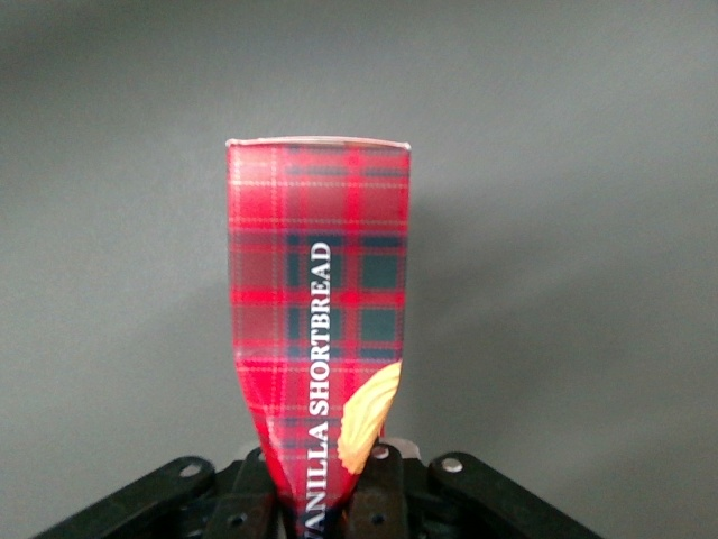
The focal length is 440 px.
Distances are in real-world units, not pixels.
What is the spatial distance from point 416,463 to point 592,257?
0.25 meters

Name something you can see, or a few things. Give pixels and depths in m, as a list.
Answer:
- box [320, 293]: 0.099 m

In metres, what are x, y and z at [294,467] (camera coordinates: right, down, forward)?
(-0.016, 0.044, 0.100)

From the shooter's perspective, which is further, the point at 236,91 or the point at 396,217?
the point at 236,91

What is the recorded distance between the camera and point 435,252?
313 mm

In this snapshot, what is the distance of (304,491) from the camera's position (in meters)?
0.10

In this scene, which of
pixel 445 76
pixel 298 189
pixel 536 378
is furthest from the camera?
pixel 536 378

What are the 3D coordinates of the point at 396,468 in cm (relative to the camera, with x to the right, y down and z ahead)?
(0.9, 4.8, 10.8)

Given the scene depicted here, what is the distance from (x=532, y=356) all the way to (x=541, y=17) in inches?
9.27

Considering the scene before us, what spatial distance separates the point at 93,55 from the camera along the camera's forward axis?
302 millimetres

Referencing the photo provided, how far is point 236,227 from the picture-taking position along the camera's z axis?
95 millimetres

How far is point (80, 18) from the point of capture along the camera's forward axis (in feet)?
0.98

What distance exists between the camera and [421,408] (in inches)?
12.89

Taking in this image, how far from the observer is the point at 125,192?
1.027ft

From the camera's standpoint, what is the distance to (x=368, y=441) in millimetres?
101

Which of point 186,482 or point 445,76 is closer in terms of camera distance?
point 186,482

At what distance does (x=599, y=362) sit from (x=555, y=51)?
22.2cm

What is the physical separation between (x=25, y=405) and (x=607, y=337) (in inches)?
17.53
